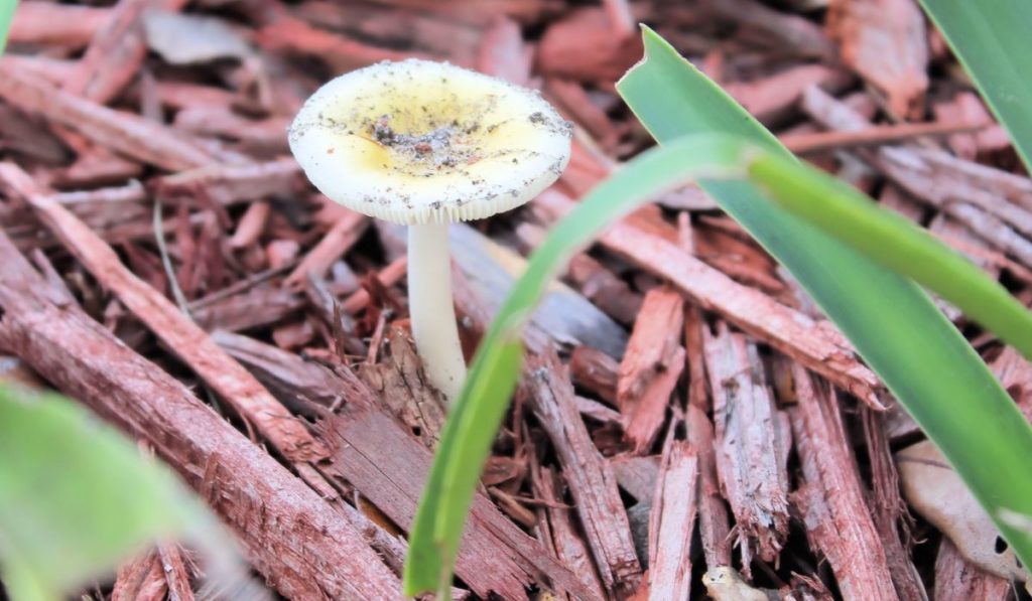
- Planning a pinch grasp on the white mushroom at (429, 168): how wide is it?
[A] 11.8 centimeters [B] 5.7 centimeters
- [B]
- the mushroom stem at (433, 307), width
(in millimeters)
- 8 millimeters
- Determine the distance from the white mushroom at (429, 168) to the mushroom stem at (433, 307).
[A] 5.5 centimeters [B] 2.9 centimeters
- [B]
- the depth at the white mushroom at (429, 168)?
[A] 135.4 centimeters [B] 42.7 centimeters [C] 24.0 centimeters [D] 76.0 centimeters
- [C]
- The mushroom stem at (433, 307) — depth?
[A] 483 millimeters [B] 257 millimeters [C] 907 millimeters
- [B]
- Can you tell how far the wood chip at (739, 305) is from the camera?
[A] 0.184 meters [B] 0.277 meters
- [B]
